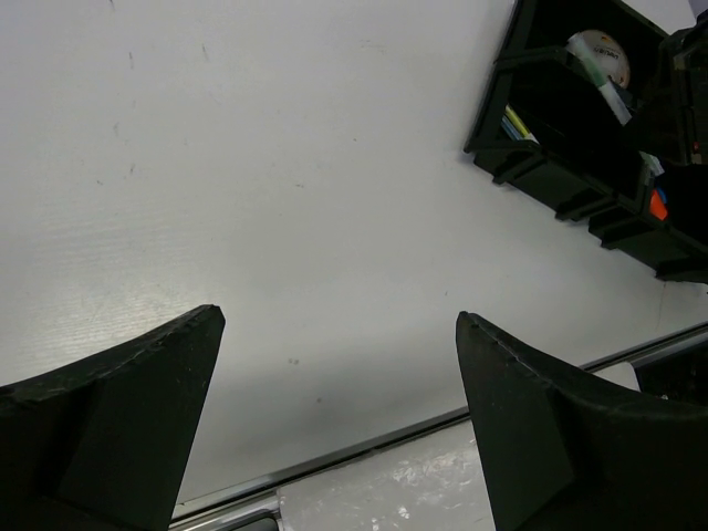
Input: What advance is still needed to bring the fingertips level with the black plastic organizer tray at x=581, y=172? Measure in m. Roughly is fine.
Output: 0.26
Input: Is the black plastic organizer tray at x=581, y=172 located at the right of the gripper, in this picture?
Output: Yes.
